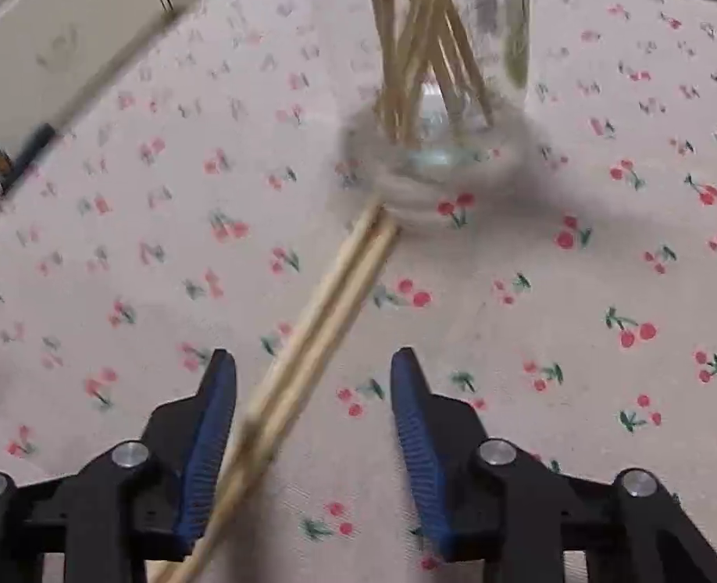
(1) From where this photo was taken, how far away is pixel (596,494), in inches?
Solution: 3.0 inches
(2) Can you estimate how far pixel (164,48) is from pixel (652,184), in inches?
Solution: 12.4 inches
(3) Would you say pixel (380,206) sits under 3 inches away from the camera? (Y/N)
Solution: N
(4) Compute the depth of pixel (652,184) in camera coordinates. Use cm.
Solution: 16.8 centimeters
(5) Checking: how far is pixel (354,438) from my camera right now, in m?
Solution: 0.138 meters
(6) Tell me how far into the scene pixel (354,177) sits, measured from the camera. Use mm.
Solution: 195 millimeters
